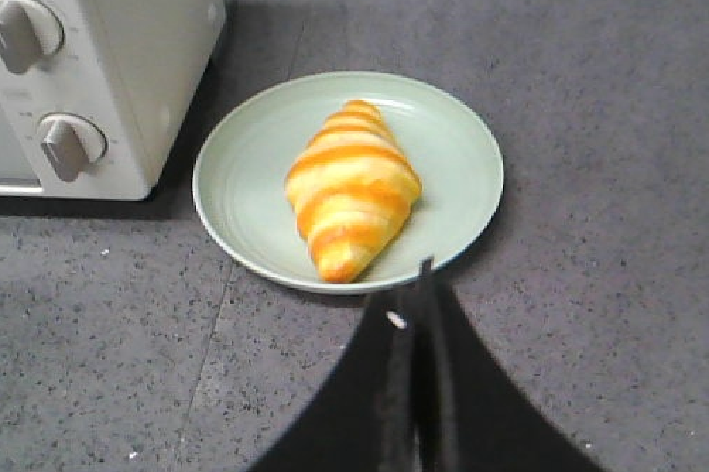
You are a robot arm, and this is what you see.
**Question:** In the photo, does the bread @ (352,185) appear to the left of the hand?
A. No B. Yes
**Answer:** B

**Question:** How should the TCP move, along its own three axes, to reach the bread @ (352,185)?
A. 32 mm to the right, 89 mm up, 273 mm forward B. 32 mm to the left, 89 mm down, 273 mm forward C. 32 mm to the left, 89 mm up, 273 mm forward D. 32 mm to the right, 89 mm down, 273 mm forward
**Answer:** B

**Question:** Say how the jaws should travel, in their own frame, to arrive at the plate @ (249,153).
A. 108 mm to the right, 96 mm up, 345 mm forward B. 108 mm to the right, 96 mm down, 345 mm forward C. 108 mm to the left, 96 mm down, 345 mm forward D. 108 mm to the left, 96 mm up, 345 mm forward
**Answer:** C

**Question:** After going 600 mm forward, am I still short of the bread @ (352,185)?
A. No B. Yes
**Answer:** A

